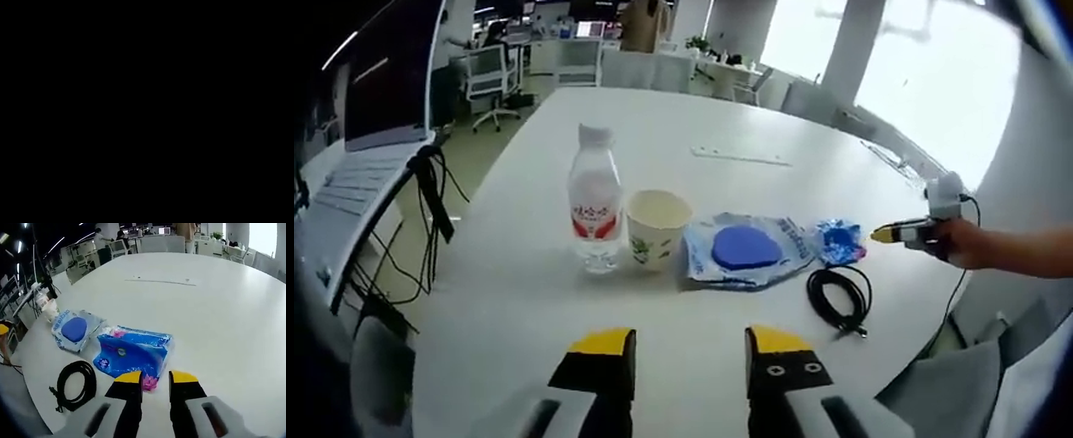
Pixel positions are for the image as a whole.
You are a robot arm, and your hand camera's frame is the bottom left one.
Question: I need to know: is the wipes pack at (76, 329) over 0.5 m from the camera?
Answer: no

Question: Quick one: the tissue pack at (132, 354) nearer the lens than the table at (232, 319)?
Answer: yes

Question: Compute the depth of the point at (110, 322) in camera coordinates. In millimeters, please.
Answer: approx. 285 mm

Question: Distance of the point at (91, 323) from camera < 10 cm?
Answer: no

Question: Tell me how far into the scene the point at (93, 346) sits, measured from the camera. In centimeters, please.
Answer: approx. 24.2 cm

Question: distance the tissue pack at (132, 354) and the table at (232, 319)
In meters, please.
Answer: approx. 0.255 m

